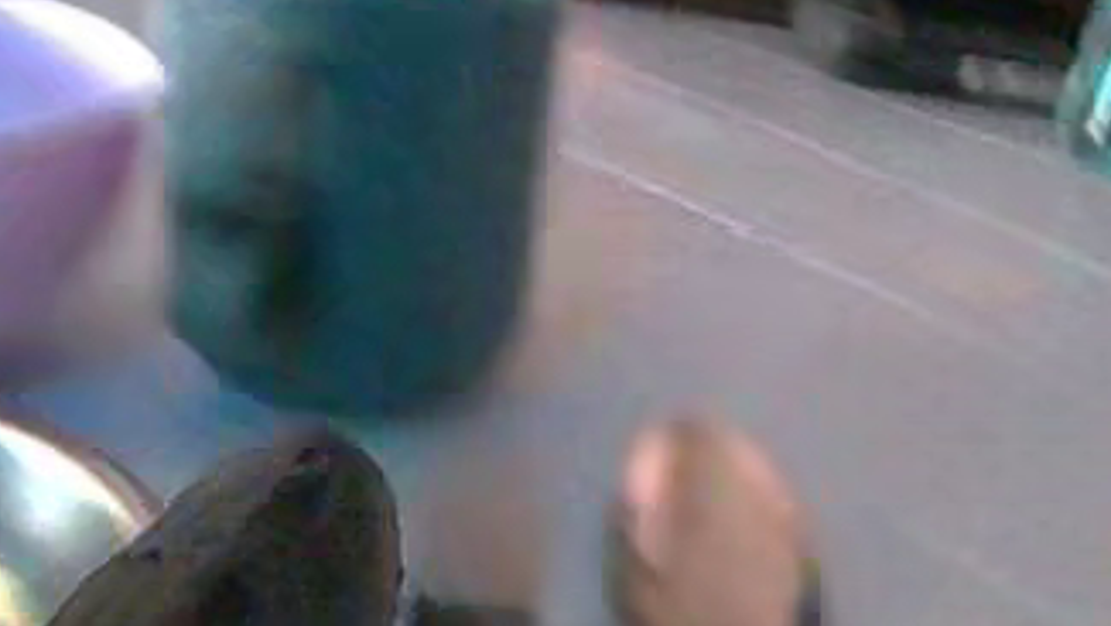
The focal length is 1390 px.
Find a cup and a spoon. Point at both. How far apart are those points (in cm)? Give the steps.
Cup: pixel (357, 104), depth ≈ 24.7 cm
Spoon: pixel (716, 569), depth ≈ 25.0 cm
Offset in the image plane ≈ 10.5 cm
Depth offset = 25.0 - 24.7 = 0.3 cm
Distance = sqrt(offset in the image plane^2 + depth offset^2) = sqrt(10.5^2 + 0.3^2) = 10.5 cm
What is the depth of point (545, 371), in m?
0.337
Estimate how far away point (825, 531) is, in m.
0.297
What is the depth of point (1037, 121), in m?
0.673
